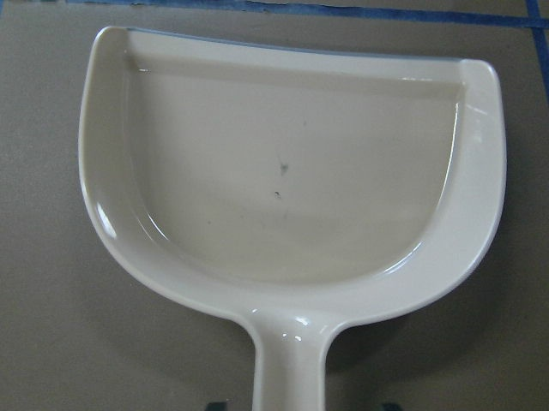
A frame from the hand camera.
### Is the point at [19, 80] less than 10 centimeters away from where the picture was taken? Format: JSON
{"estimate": false}

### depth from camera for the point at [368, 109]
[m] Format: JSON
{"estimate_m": 0.261}

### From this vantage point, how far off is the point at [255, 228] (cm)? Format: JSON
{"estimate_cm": 23.9}

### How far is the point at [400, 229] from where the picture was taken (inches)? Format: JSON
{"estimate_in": 9.6}

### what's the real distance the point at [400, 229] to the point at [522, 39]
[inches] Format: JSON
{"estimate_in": 7.3}

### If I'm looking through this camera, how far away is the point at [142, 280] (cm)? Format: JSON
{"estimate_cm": 21.4}

